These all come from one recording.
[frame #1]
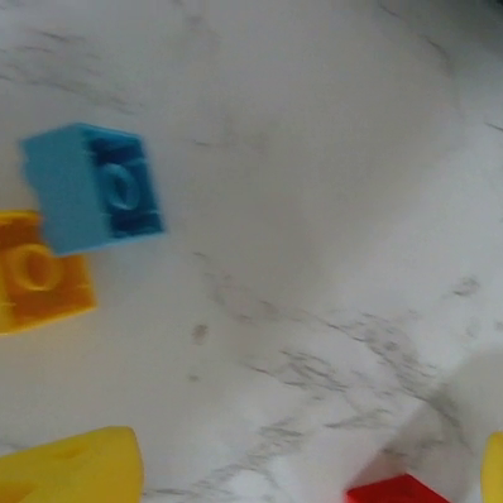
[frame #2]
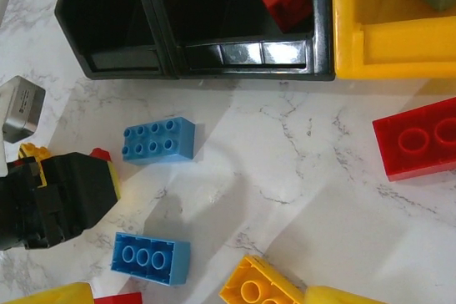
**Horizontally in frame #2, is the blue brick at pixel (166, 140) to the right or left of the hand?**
Left.

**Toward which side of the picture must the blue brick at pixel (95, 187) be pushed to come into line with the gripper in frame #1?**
Right.

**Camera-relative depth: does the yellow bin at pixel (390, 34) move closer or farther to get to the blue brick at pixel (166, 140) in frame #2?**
Farther.

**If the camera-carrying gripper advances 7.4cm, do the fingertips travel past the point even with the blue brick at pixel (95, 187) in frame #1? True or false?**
True.

